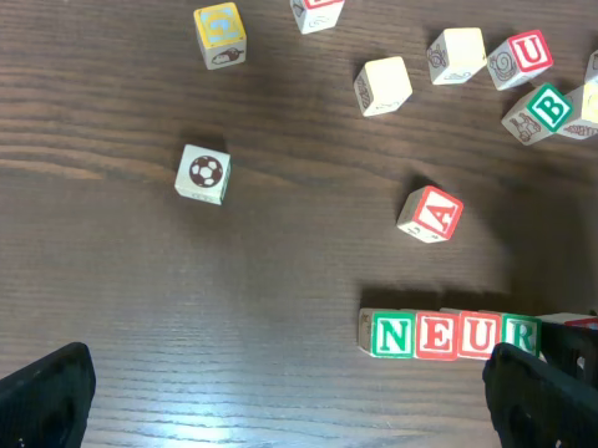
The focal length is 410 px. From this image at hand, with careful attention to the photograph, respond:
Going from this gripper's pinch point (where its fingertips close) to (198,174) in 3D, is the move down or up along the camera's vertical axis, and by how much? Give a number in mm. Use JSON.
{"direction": "up", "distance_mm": 66}

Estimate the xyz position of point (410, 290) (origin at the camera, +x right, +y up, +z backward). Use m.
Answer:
(0.083, -0.050, -0.305)

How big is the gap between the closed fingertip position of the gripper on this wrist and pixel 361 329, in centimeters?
20.3

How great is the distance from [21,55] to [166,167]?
0.437 feet

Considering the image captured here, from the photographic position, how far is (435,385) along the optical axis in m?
0.299

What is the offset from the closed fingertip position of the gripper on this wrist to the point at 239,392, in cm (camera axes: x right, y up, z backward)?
(-3.7, -8.3, -18.2)

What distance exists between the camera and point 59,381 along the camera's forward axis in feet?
0.274

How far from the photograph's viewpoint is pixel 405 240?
1.013ft

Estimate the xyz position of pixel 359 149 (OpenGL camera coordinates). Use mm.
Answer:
(46, 57, -313)

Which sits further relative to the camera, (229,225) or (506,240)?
(506,240)

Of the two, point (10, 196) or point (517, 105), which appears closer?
point (10, 196)

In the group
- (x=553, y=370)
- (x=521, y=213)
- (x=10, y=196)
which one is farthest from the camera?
(x=521, y=213)

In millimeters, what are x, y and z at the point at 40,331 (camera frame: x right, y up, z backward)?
(-173, -72, -263)

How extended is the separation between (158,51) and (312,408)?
28.4 cm

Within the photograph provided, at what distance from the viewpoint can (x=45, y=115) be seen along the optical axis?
0.922 feet

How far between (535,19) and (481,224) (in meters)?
0.191

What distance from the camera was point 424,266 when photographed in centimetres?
30.9

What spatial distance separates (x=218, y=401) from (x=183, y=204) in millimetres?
139

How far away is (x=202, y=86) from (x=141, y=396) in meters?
0.224

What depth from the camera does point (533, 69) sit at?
0.310 meters

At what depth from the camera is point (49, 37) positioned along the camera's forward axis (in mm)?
289

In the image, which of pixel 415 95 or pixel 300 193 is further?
pixel 415 95

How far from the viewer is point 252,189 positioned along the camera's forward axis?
296 mm

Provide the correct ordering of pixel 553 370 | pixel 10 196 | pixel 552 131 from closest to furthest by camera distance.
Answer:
1. pixel 553 370
2. pixel 10 196
3. pixel 552 131

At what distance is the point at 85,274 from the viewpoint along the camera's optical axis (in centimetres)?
27.1

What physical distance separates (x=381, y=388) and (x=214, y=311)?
0.433 ft

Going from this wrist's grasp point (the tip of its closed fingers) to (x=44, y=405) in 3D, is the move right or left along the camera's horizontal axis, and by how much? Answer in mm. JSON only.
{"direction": "left", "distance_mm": 47}
